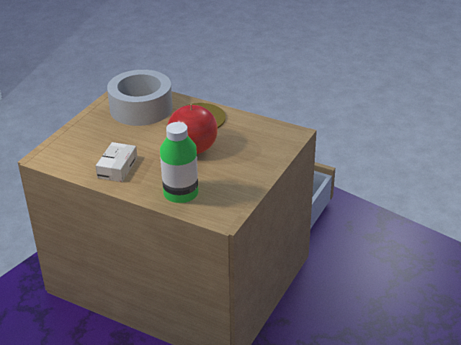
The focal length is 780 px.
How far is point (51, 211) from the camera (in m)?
1.282
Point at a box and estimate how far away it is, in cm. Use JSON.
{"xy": [117, 162], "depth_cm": 121.2}
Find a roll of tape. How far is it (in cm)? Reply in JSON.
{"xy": [140, 106], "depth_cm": 131.6}
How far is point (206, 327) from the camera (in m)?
1.253
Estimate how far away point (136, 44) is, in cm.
417.0
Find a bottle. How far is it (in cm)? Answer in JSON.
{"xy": [178, 164], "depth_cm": 112.6}
